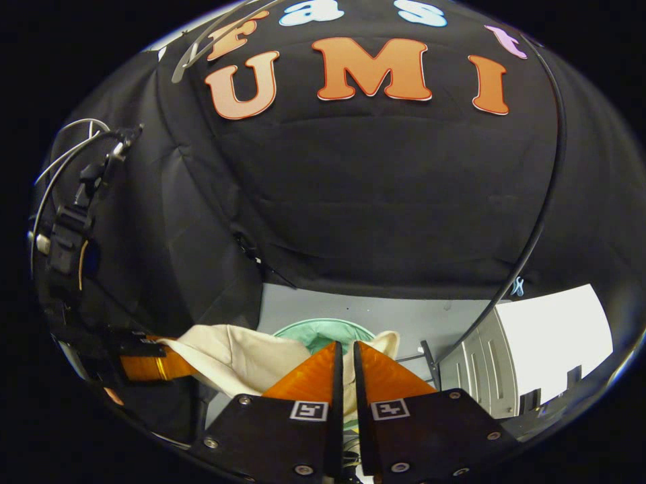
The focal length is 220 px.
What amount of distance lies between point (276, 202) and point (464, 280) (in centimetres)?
115.9

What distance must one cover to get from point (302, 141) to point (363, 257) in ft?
2.310

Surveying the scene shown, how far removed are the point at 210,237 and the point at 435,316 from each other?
1.370 m

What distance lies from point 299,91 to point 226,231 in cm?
80.4

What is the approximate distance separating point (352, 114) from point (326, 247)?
72.8 centimetres

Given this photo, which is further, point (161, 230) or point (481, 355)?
point (161, 230)

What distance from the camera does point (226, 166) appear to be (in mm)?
798

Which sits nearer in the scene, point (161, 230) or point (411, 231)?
point (161, 230)

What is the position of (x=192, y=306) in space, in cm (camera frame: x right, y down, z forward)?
(-60.8, 32.7, 82.0)

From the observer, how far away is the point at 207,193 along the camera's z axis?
845 millimetres

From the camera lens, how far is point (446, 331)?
39.85 inches

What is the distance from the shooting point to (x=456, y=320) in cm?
106.2

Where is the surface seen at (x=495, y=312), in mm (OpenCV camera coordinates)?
(471, 220, 420)

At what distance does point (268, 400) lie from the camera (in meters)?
0.066

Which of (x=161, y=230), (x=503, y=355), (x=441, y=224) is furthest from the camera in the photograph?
(x=441, y=224)

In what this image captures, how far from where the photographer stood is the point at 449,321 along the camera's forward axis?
41.95 inches

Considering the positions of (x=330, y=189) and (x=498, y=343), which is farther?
(x=330, y=189)

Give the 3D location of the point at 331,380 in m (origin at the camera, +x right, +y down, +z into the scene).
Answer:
(0.003, 0.081, 0.090)

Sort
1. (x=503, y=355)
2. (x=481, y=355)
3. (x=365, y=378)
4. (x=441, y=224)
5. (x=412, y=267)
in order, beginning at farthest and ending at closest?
(x=412, y=267)
(x=441, y=224)
(x=481, y=355)
(x=503, y=355)
(x=365, y=378)

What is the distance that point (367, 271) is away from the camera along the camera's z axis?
1.181m

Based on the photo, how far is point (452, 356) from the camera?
0.632 metres

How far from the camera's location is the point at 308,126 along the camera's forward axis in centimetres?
68.1

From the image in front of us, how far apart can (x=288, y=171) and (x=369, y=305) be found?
101.3 centimetres
